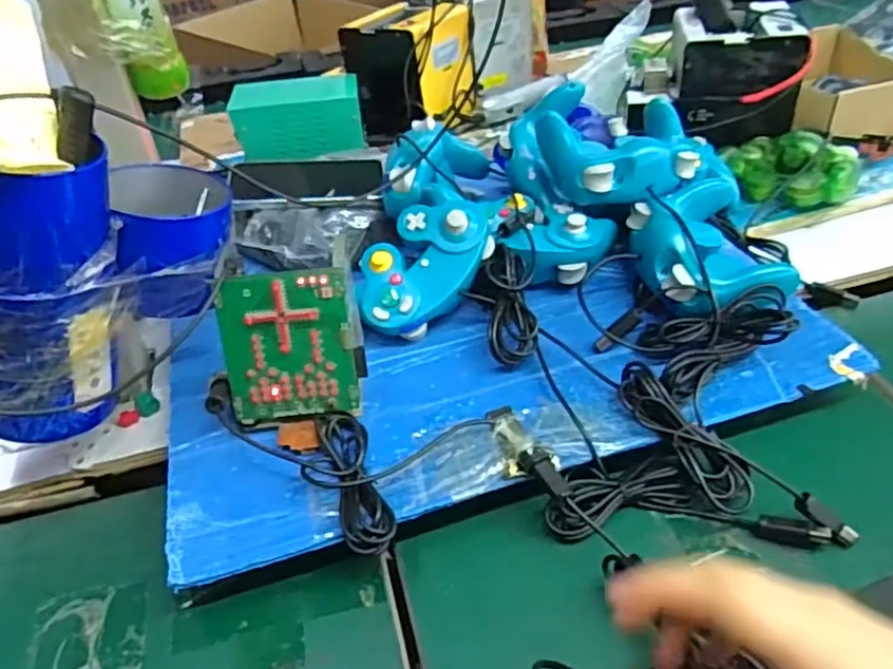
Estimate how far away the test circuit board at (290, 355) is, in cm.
46.6
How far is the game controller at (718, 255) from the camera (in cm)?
56.3
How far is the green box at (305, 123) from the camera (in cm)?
85.6
